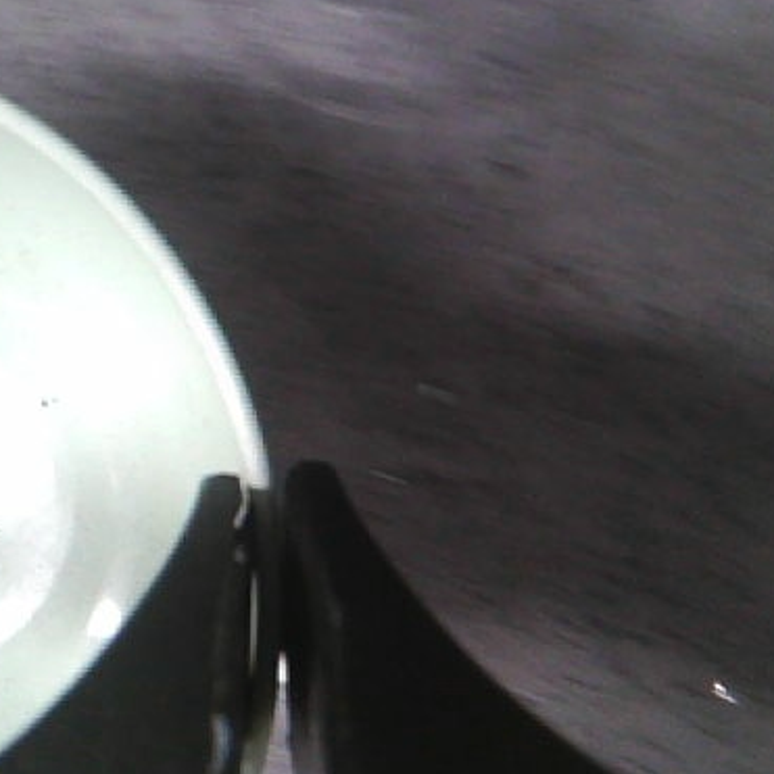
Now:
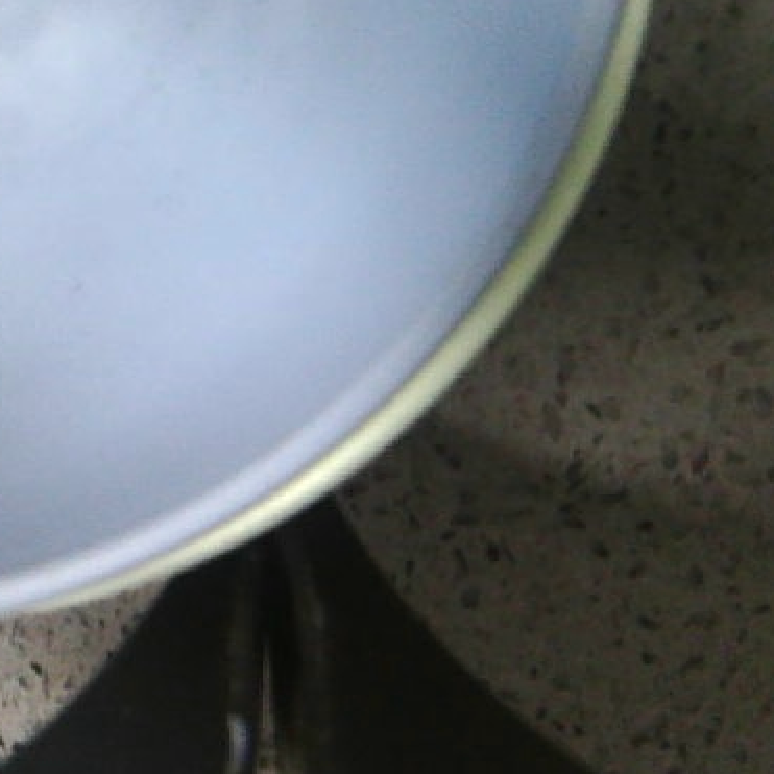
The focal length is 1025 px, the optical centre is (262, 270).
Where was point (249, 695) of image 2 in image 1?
on the gripper
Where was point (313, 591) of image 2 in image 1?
on the gripper
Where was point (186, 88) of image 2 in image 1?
out of view
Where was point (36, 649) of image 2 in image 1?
out of view
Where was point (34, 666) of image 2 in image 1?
out of view
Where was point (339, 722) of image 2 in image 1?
on the gripper
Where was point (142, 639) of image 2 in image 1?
on the gripper
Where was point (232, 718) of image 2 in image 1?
on the gripper
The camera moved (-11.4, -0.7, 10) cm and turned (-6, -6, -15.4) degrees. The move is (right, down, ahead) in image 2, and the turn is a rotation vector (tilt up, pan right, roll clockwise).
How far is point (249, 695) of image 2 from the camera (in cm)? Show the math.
In image 1: it moves with the camera, so can't triangulate
Depth by eye ≈ 7.2 cm
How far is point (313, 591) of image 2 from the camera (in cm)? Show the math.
In image 1: it moves with the camera, so can't triangulate
Depth by eye ≈ 8.6 cm
